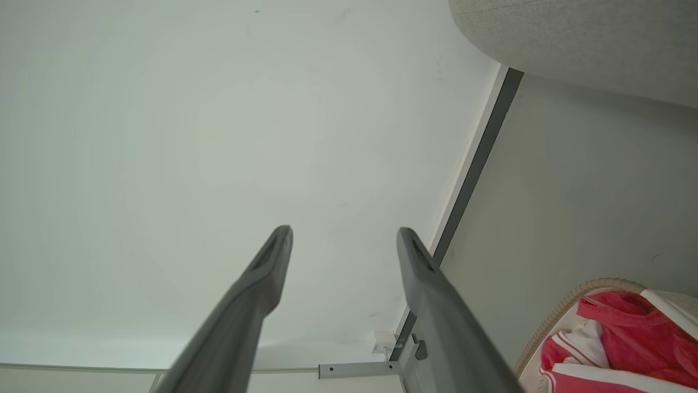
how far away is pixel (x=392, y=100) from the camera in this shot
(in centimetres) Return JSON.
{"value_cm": 60.4}
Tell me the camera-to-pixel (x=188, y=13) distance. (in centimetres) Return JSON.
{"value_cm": 47.5}
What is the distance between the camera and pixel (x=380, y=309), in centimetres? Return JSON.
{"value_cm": 101.0}
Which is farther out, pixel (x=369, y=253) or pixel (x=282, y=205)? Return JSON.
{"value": "pixel (x=369, y=253)"}
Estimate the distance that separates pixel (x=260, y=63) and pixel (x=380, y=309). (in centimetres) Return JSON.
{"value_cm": 86.8}
